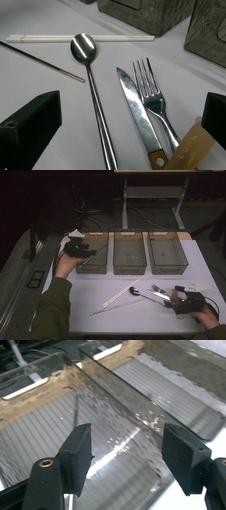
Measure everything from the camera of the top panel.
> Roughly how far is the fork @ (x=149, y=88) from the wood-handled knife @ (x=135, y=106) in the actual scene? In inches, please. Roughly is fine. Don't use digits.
One inch
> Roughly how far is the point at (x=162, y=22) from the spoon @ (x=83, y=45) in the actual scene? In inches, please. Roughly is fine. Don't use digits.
Five inches
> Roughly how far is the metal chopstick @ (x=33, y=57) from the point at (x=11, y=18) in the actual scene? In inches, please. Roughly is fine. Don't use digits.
Seven inches
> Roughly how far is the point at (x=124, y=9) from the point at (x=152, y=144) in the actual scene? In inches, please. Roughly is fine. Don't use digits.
Eight inches
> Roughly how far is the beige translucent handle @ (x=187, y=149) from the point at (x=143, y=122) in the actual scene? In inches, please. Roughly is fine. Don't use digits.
Two inches
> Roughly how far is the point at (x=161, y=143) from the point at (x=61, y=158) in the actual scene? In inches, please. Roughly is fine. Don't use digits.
Three inches
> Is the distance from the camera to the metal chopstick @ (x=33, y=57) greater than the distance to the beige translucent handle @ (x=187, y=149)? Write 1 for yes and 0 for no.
1
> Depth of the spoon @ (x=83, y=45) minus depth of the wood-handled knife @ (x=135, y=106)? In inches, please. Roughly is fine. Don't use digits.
Two inches
